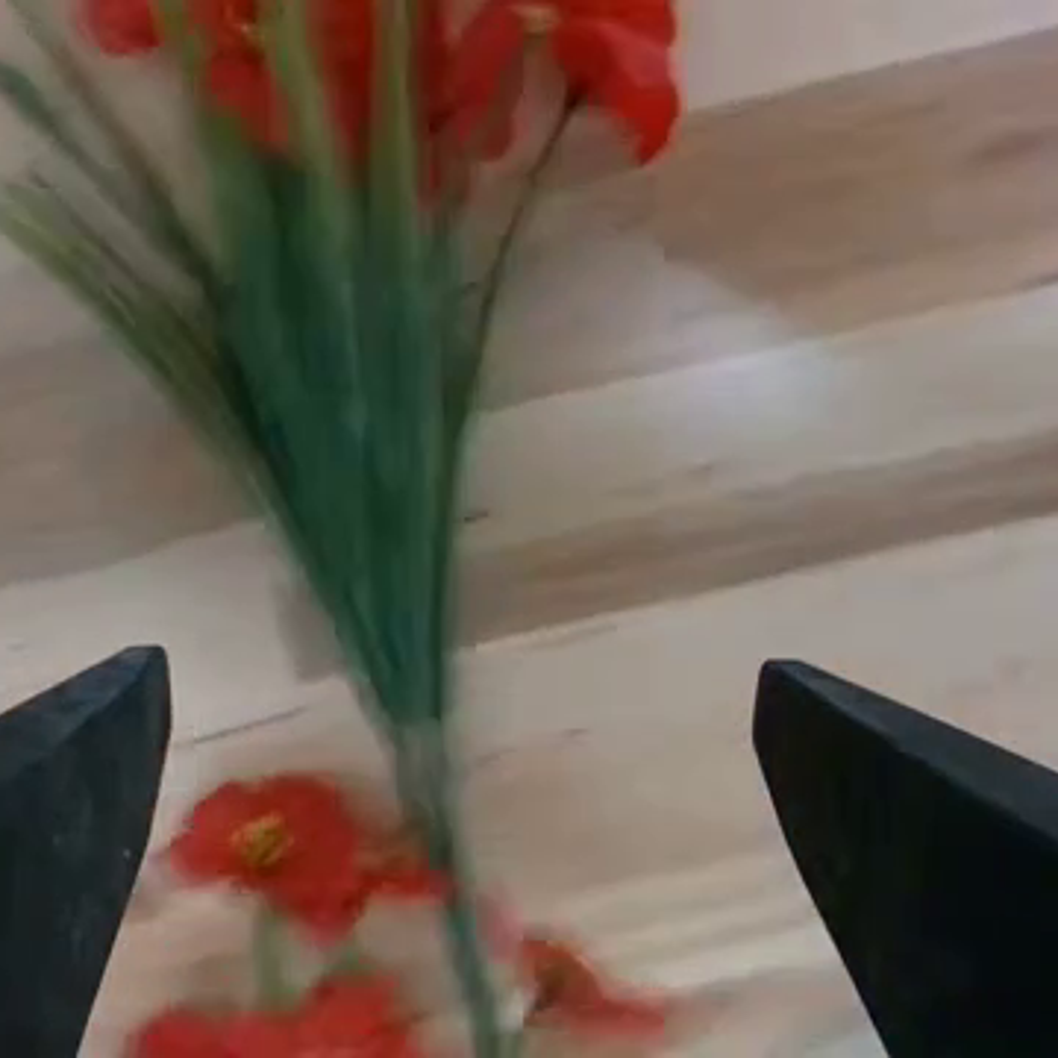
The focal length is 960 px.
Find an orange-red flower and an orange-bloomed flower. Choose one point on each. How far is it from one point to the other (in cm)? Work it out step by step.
Orange-red flower: pixel (580, 1003), depth: about 16.6 cm
Orange-bloomed flower: pixel (268, 839), depth: about 18.0 cm
Offset across the image: about 6.1 cm
Depth offset = 18.0 - 16.6 = 1.4 cm
Straight-line distance = sqrt(offset across the image^2 + depth offset^2) = sqrt(6.1^2 + 1.4^2) = 6.3 cm
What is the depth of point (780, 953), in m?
0.21
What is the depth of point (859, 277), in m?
0.17
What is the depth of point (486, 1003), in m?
0.21
